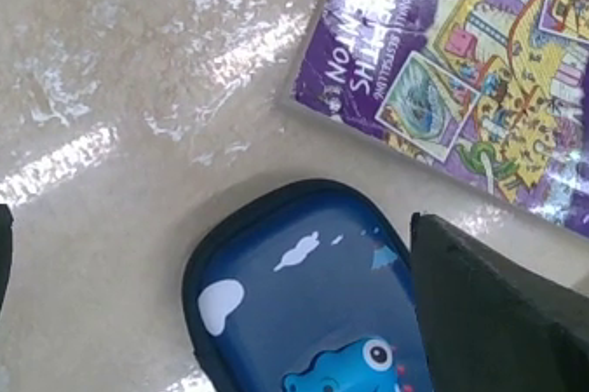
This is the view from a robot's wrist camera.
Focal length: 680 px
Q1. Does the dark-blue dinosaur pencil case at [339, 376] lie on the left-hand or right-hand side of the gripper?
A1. I'd say right.

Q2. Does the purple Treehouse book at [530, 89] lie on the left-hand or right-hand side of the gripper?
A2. I'd say right.

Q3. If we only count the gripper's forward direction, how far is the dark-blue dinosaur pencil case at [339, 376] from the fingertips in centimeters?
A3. The dark-blue dinosaur pencil case at [339, 376] is 2.7 centimeters ahead.

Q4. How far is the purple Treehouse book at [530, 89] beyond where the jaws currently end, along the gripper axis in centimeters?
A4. Looks like 14.0 centimeters.

